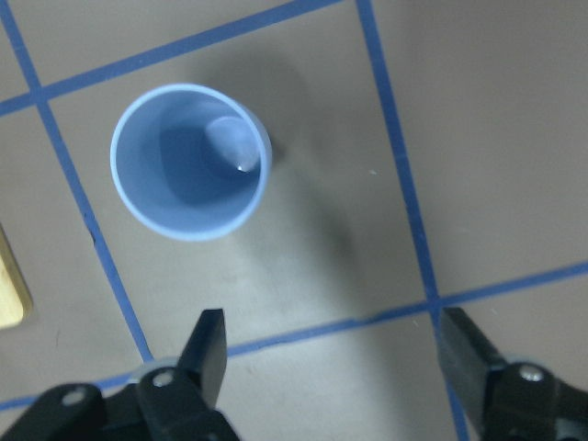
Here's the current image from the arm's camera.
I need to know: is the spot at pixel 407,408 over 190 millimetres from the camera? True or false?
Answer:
True.
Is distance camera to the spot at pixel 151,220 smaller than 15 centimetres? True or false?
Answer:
False.
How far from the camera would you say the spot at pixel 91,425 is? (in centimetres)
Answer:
9.5 centimetres or so.
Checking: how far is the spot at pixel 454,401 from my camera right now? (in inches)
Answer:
The spot at pixel 454,401 sits about 14.0 inches away.
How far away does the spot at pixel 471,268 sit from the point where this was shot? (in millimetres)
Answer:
That's 327 millimetres.
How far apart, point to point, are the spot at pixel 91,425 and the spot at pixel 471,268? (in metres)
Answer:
Roughly 0.291 metres in a straight line.
